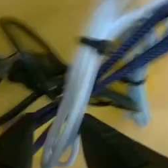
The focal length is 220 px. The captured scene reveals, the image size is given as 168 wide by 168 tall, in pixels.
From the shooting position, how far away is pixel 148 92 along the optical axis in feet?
0.730

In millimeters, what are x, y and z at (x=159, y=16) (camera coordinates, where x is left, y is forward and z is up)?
(-32, 103, 29)

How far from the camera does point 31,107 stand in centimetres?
13.3

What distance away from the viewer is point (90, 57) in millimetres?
91

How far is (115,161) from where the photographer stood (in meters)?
0.070

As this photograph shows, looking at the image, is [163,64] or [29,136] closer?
[29,136]

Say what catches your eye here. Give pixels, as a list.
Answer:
- black coiled cable (16, 72)
- white cable (90, 68)

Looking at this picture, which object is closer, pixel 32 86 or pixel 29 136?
pixel 29 136

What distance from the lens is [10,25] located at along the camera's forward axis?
0.350ft

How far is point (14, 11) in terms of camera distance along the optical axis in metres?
0.104

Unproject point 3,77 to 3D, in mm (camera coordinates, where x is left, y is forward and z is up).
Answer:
(41, 106, 4)

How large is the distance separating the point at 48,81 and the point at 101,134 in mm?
41

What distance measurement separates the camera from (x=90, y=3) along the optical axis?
0.131m

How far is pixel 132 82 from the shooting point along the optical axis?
0.518ft

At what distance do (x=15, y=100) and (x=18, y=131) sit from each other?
0.051m

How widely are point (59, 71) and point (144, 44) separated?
0.042 metres

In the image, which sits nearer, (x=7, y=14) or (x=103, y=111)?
(x=7, y=14)

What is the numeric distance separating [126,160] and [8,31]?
81 millimetres
